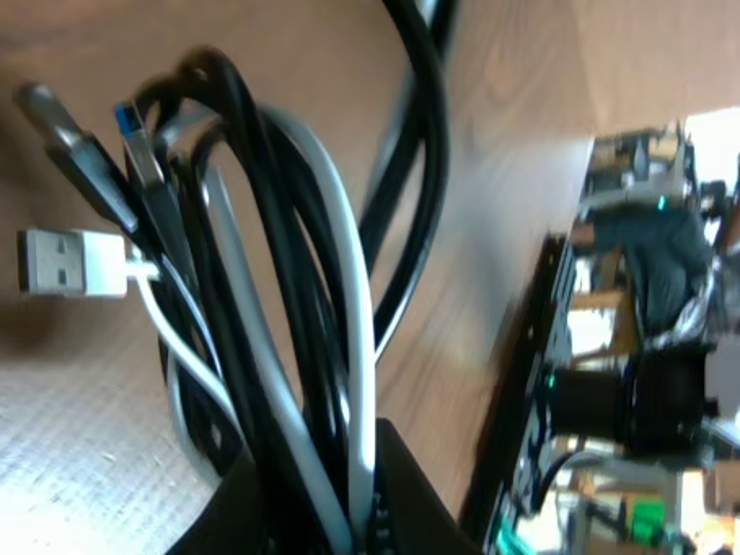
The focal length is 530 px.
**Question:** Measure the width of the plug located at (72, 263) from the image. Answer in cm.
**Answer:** roughly 1.6 cm

